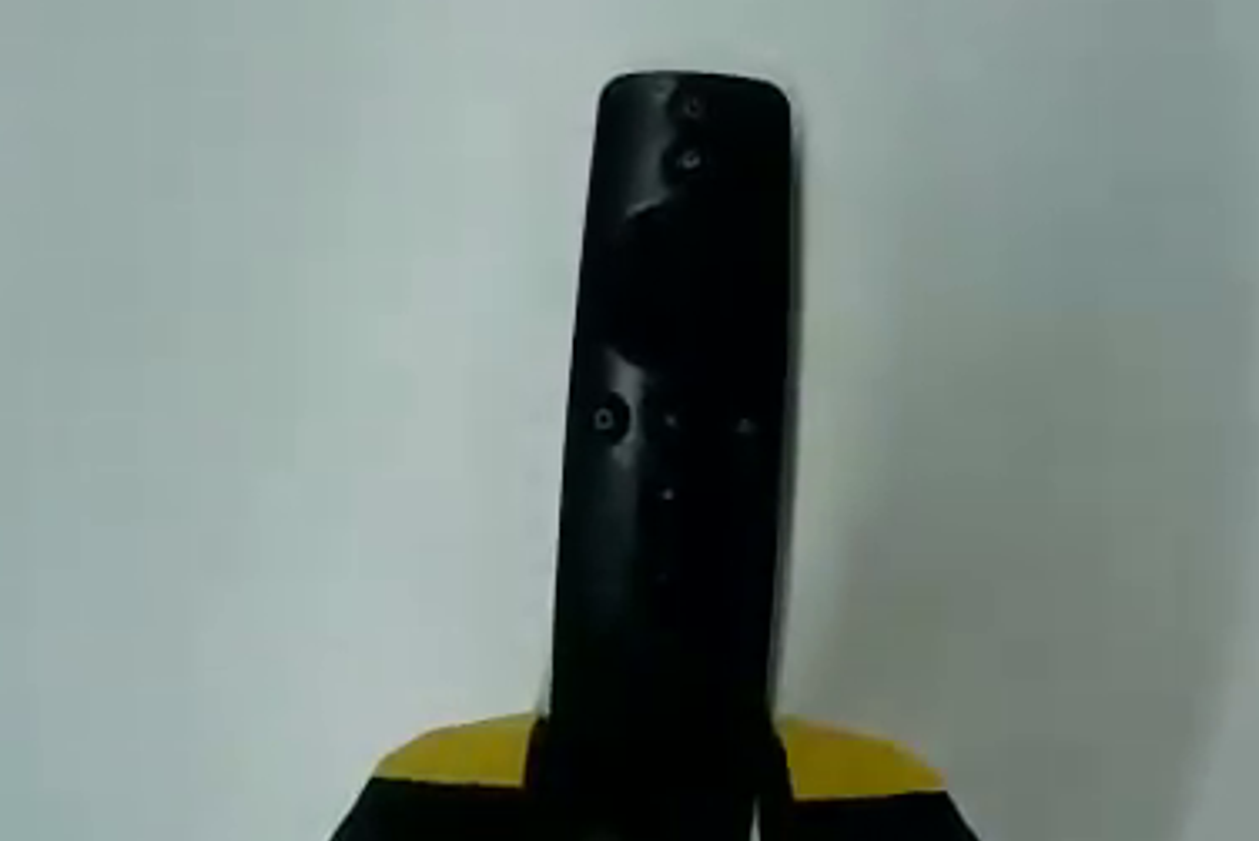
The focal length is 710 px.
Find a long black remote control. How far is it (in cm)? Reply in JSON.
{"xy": [661, 732], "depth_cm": 10.3}
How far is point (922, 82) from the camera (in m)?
0.144
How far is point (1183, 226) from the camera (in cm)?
13.7
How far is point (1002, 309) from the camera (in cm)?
13.5
